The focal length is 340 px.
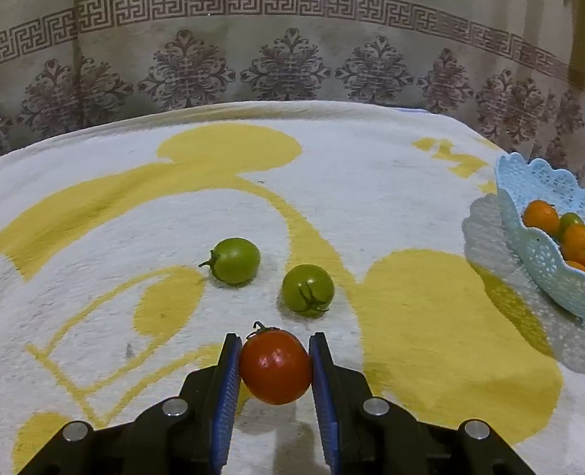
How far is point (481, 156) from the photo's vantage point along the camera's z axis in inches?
14.32

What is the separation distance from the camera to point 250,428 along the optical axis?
136mm

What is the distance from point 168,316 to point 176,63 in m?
0.386

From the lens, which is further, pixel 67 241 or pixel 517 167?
pixel 517 167

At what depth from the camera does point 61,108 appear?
0.375 m

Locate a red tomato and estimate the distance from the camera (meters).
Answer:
(275, 374), 0.105 meters

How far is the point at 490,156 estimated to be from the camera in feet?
1.227

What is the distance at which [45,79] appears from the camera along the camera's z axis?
1.110 ft

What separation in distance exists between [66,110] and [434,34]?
1.998 ft

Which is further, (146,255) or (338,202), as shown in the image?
(338,202)

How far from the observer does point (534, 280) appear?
8.26 inches

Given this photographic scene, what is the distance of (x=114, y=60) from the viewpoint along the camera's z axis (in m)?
0.359

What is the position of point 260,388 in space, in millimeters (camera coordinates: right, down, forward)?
(-11, 52, 107)

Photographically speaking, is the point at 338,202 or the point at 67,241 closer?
the point at 67,241

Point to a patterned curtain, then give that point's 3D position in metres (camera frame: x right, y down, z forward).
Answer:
[223, 35], at (-0.092, -0.287, 0.404)

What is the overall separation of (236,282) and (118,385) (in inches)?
3.63

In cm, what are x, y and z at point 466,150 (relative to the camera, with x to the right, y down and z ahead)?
(21.3, -10.9, 36.2)

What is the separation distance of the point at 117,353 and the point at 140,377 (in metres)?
0.021

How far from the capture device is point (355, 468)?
0.204 feet
